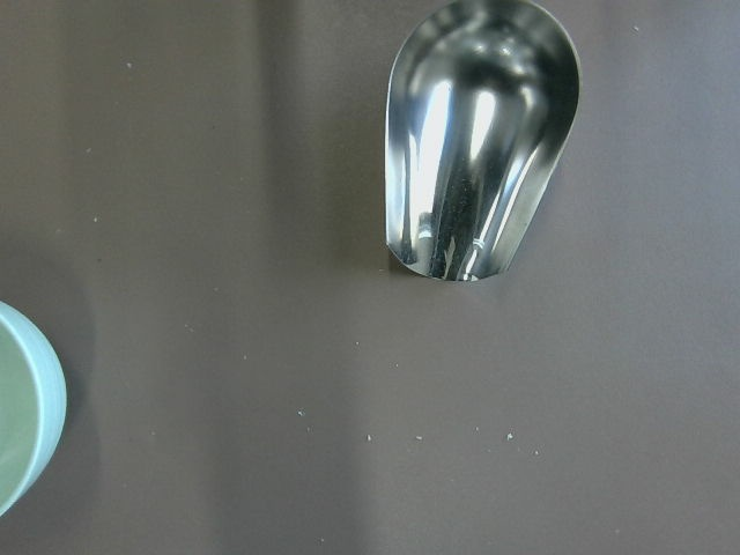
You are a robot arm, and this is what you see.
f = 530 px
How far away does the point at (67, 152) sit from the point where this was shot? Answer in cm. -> approximately 32.6cm
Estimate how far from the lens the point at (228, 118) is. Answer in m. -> approximately 0.321m
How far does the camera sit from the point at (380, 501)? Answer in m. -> approximately 0.313m
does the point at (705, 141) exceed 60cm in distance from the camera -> no
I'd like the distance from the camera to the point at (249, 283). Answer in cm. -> approximately 31.9cm
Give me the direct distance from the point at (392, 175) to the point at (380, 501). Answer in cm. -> approximately 18.8cm
